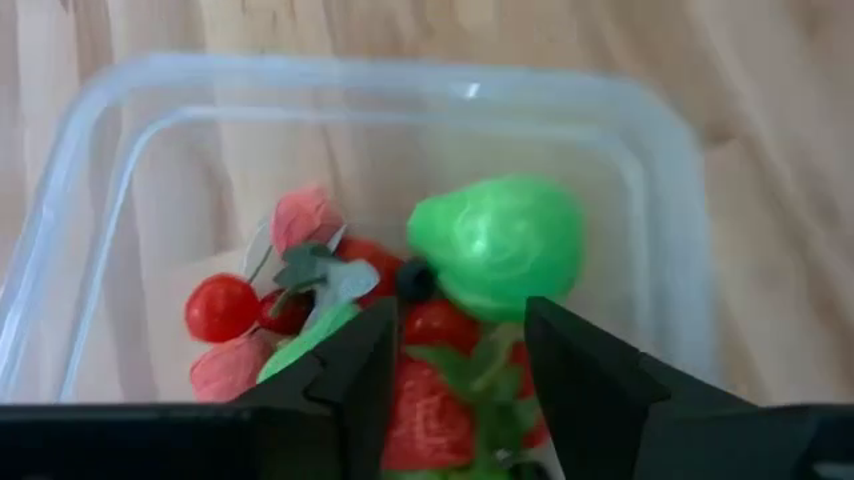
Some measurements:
<question>the 3d offset from hand to the red strawberry at (431, 428) in hand frame
(in cm) Answer in JSON. Use signs: + is right and up and forward.</question>
<answer>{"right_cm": -1.0, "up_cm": -3.2, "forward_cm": -0.3}</answer>
<question>How far left or right of the fingertips is the dark blueberry at (416, 278)? (in cm) Answer in JSON. Count right as positive.</question>
<answer>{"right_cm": -1.4}</answer>
